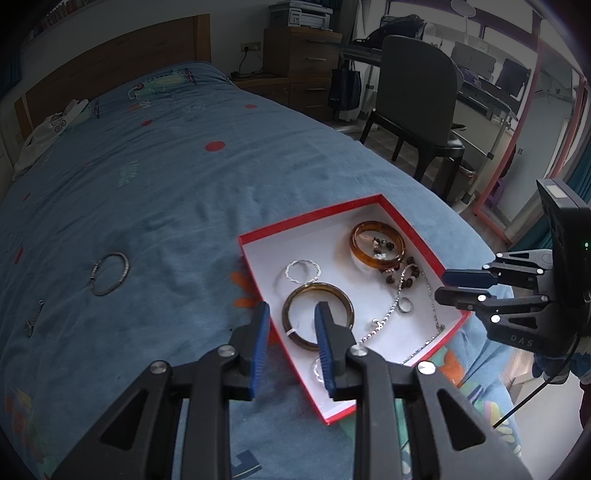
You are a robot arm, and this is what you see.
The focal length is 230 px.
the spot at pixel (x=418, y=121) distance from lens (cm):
76.5
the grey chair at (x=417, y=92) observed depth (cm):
67.5
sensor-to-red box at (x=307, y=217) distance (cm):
26.4
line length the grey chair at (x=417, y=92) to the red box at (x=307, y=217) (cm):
90.0
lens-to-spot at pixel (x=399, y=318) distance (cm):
23.1
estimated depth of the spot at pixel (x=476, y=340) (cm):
20.0
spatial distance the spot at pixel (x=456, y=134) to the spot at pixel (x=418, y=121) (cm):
61.4
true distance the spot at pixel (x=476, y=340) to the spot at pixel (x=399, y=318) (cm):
12.3
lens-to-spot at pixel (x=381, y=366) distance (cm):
6.7
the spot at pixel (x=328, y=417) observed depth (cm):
15.4
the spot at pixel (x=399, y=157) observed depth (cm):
144.7
